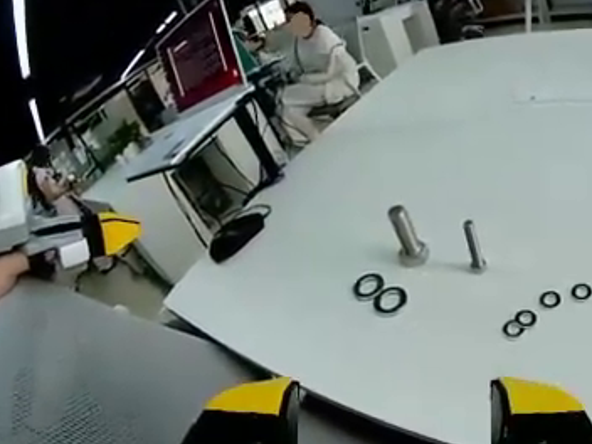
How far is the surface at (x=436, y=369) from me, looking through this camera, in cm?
Maybe 25.7 centimeters.
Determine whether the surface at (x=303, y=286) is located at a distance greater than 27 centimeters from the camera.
Yes
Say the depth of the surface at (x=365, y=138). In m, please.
The surface at (x=365, y=138) sits about 0.700 meters away.
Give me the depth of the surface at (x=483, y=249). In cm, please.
The depth is 32.6 centimeters.
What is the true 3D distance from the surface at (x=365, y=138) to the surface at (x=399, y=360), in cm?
I'd say 51.1 centimeters.
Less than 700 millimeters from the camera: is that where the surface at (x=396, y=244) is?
Yes
